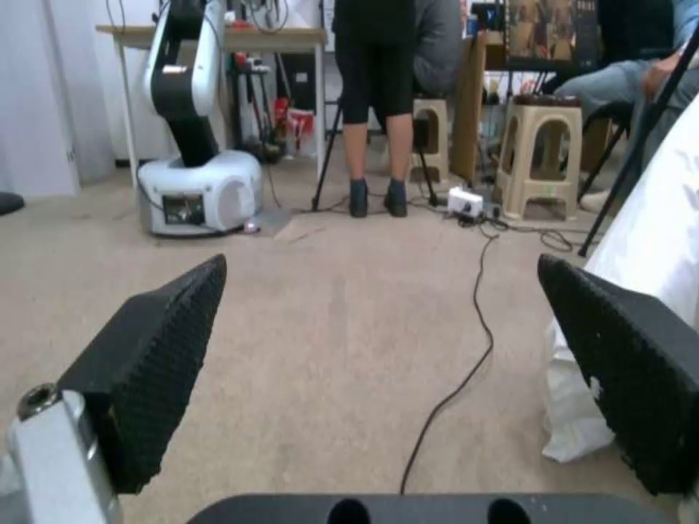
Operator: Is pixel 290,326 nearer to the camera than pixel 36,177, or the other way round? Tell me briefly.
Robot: Pixel 290,326, by the look of it.
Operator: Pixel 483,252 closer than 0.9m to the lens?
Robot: No
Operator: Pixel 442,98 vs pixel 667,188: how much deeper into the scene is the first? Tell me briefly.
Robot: It's 1.80m farther away.
